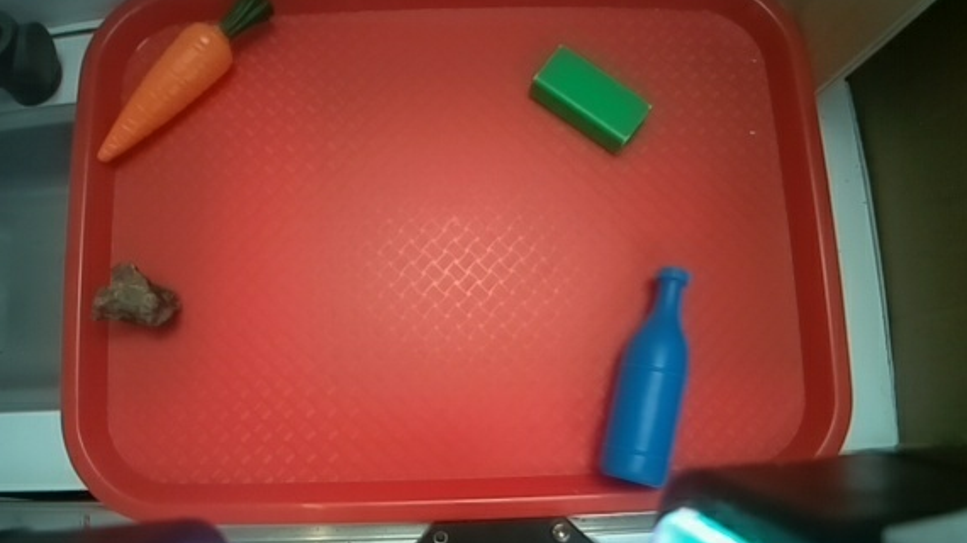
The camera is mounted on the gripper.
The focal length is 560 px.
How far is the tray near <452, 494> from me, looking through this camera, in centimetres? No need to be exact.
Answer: 29 centimetres.
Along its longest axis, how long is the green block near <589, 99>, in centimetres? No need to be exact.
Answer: 6 centimetres.
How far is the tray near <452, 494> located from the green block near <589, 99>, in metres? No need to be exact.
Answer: 0.23 metres.
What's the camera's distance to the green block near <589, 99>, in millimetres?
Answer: 313 millimetres.
